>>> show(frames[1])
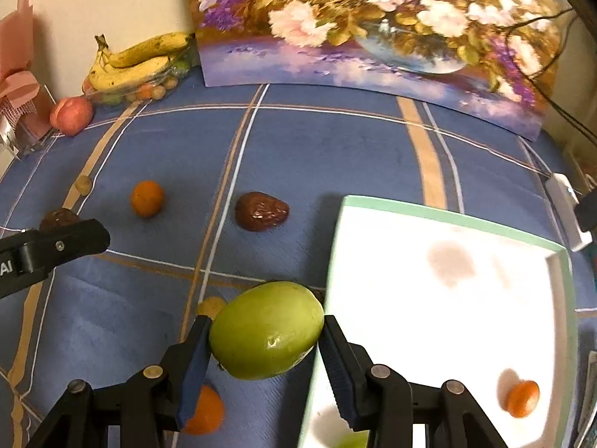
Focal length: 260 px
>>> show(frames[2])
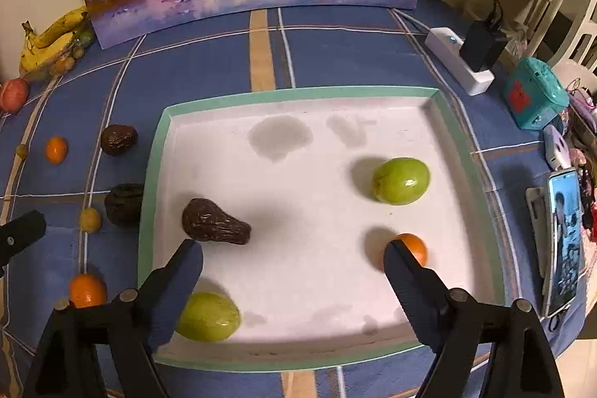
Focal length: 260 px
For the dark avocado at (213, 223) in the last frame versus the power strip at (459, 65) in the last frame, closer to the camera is the dark avocado.
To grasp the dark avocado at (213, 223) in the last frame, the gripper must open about 2.7 cm.
